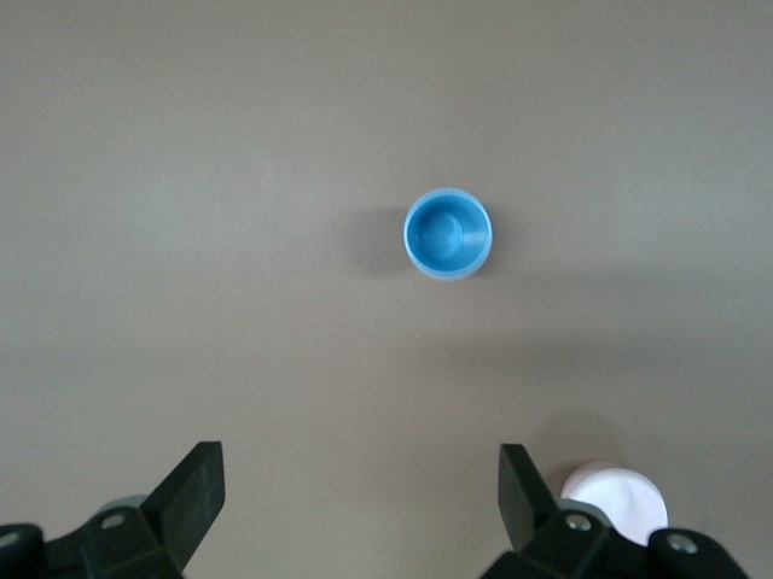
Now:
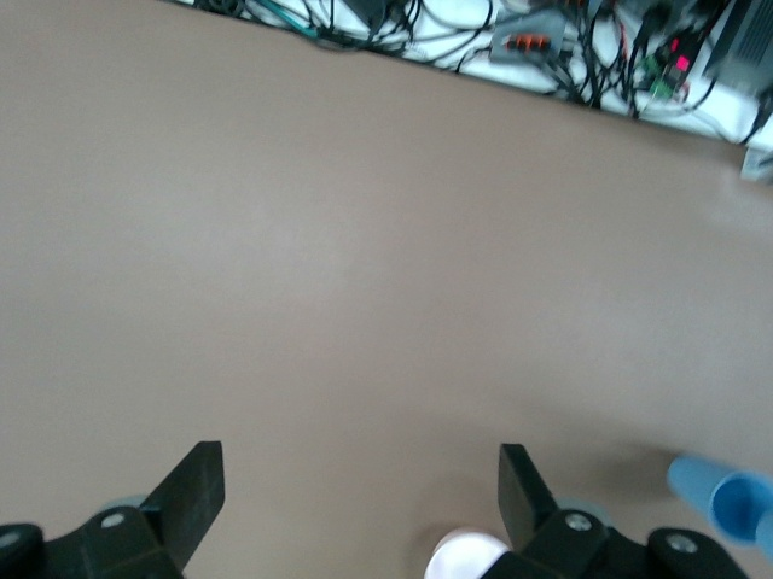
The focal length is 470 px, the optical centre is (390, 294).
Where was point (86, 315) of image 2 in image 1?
[105, 348]
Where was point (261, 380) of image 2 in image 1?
[322, 371]
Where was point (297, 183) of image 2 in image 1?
[302, 134]
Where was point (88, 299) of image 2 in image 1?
[102, 330]
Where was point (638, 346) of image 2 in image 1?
[745, 227]
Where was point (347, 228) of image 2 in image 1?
[374, 173]
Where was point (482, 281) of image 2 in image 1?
[547, 196]
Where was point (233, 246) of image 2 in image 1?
[247, 228]
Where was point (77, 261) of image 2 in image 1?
[76, 290]
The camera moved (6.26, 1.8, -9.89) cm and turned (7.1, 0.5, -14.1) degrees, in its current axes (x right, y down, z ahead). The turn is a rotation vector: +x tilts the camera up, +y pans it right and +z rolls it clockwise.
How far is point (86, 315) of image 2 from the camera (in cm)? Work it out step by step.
In image 1: (105, 348)
Lens distortion: small
Without the rotation = (105, 348) rotated by (-7.1, -0.5, 14.1) degrees = (84, 334)
Disparity in y = 334 - 315 = 19 px
Pixels from centre = 334 - 294 = 40 px
Depth = (focal length * move down - pixels from centre * move ahead) / disparity = (470 * 1.8 - 40 * (-9.89)) / 19 = (846 - (-395.6)) / 19 = 1241.6 / 19 = 65.3 cm
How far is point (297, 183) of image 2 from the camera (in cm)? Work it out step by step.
In image 1: (302, 134)
Lens distortion: small
Without the rotation = (302, 134) rotated by (-7.1, -0.5, 14.1) degrees = (334, 180)
Disparity in x = 334 - 297 = 37 px
Pixels from centre = 334 - 390 = -56 px
Depth = (focal length * move right - pixels from centre * move ahead) / disparity = (470 * 6.26 - (-56) * (-9.89)) / 37 = (2942.2 - 553.84) / 37 = 2388.36 / 37 = 64.6 cm
